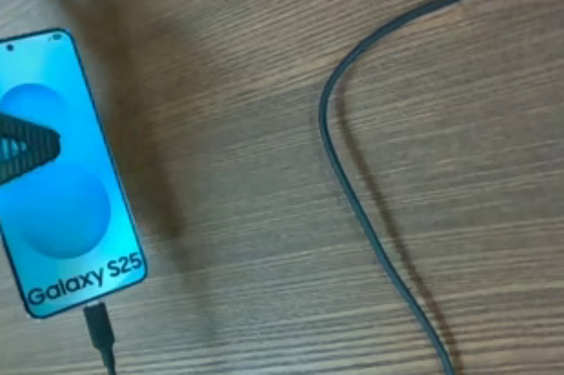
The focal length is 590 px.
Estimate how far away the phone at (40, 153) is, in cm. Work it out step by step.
Physical size ≈ 14.4 cm
Edges: (3, 41), (89, 300)
Size in the image = √((89 − 3)² + (300 − 41)²) = 273 px
Distance from the camera = focal length × physical size ÷ size in the image = 590 × 14.4 ÷ 273 = 31.1 cm
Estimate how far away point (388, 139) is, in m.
0.287
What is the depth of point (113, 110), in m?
0.355
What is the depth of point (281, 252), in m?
0.319
